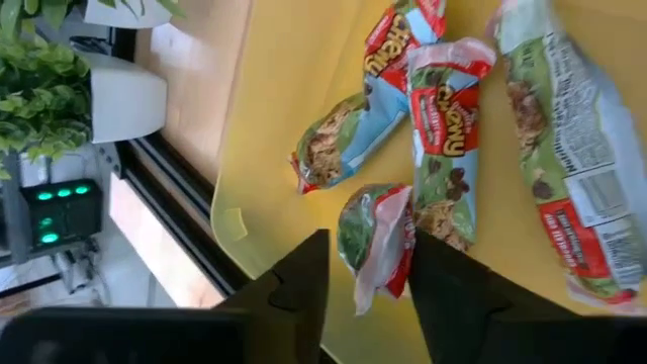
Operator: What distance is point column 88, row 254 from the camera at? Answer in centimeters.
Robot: Roughly 335.7 centimeters.
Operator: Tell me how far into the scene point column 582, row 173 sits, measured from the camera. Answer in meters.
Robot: I'd estimate 0.118 meters.
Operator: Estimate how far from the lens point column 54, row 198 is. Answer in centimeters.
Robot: Point column 54, row 198 sits about 271.1 centimeters away.
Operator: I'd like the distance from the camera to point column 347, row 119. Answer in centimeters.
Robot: Close to 16.8 centimeters.
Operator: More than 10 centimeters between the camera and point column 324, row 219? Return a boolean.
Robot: True
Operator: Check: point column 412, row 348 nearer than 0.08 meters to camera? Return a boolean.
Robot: False
